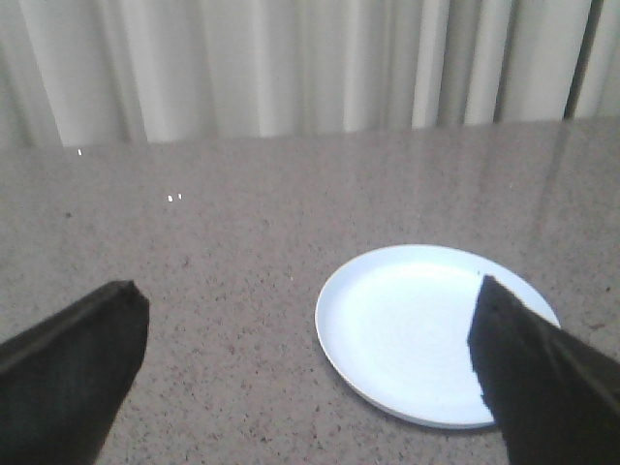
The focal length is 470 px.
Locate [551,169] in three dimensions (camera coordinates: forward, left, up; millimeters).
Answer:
(608, -306, 53)

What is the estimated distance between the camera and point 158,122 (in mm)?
719

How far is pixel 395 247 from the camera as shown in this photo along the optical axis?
448 millimetres

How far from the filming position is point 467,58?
71.9 cm

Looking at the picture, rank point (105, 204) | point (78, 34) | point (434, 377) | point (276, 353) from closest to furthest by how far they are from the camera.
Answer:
point (434, 377), point (276, 353), point (105, 204), point (78, 34)

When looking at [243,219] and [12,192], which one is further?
[12,192]

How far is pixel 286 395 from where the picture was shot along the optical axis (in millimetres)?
338

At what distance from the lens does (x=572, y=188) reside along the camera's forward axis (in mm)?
565

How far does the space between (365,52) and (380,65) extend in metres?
0.035

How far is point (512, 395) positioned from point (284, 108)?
67.3 cm

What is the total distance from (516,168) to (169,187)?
0.446 meters

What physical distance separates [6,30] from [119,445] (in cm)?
61.0

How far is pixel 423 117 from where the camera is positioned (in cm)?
74.3

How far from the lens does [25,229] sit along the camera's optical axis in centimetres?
53.4

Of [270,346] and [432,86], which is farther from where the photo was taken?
[432,86]

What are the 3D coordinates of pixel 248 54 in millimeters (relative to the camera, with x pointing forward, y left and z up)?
(683, 89, 224)

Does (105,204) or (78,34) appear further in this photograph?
(78,34)

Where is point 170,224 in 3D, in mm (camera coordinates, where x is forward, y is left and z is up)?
(530, 156, -15)

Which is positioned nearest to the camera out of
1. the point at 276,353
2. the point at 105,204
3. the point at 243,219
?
the point at 276,353

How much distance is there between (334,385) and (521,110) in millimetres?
607

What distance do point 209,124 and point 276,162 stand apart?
0.514 feet

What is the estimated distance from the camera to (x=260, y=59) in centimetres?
68.0

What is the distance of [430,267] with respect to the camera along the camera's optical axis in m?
0.441
